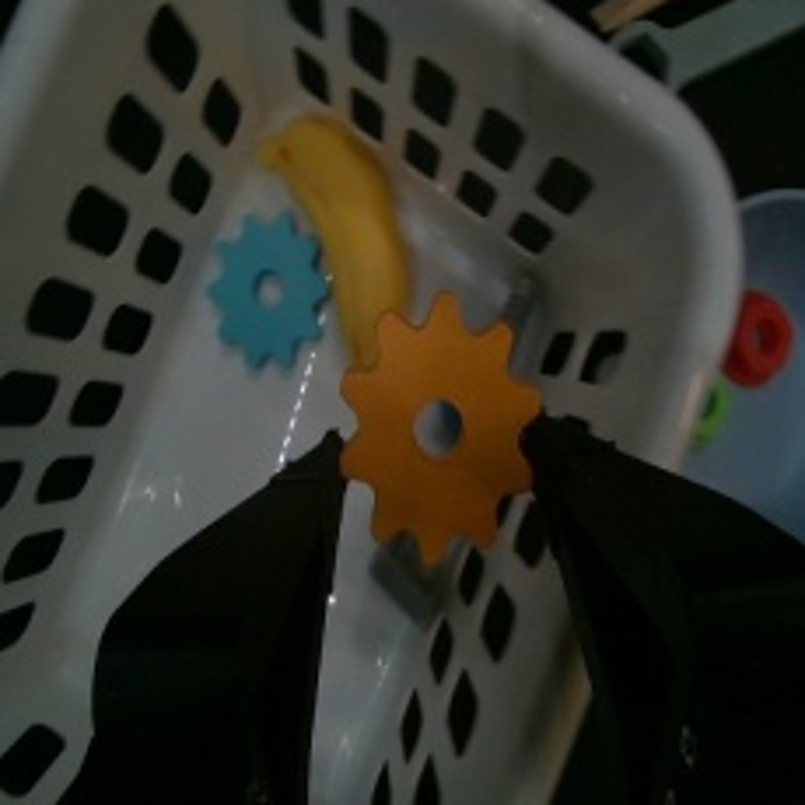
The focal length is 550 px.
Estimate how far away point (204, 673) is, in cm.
6.9
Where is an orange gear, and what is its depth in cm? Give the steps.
Location: (449, 495)
Edge pixels: (360, 425), (521, 432)
Span in the image = √((521 - 360)² + (432 - 425)²) = 161 px
Actual span ≈ 3.9 cm
Distance from the camera = focal length · actual span / span in the image = 550 · 3.9 / 161 = 13.3 cm
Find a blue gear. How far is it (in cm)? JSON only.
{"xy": [278, 253], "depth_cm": 24.0}
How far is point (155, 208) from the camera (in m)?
0.20
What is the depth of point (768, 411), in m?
0.25
